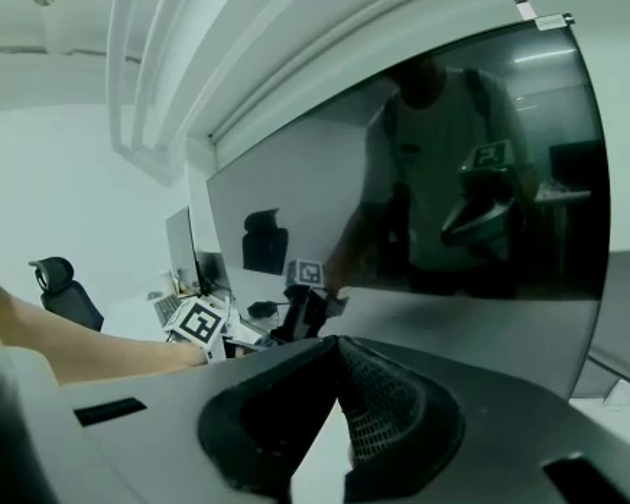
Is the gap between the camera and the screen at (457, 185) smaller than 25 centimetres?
yep

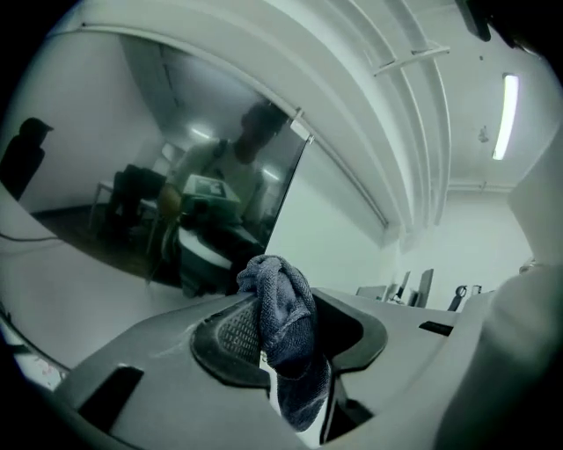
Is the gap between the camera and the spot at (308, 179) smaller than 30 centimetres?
nope

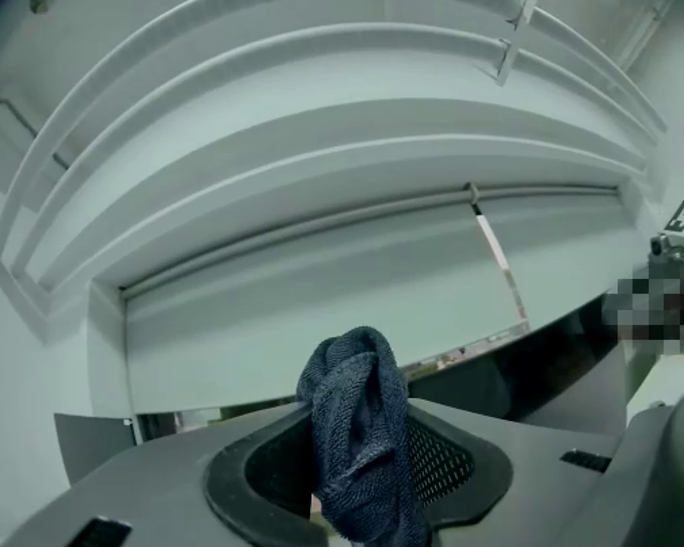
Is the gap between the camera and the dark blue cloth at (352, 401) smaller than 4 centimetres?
nope

